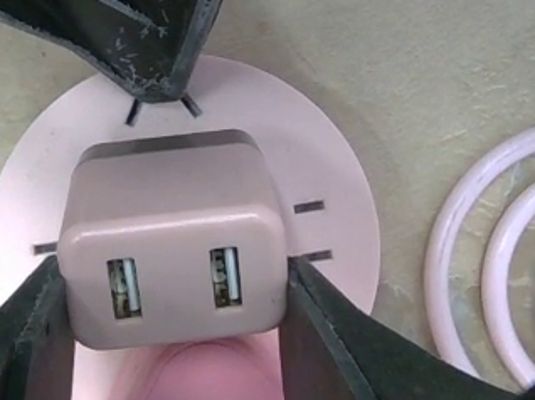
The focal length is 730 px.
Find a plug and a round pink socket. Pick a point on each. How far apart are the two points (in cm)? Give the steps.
Plug: pixel (170, 249), depth ≈ 12.6 cm
Round pink socket: pixel (239, 98), depth ≈ 18.5 cm
Difference in the image plane ≈ 3.1 cm
Depth difference = 18.5 - 12.6 = 5.9 cm
Straight-line distance = √(difference in the image plane² + depth difference²) = √(3.1² + 5.9²) = 6.7 cm
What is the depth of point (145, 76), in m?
0.163
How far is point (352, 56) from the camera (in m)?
0.216
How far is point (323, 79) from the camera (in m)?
0.216
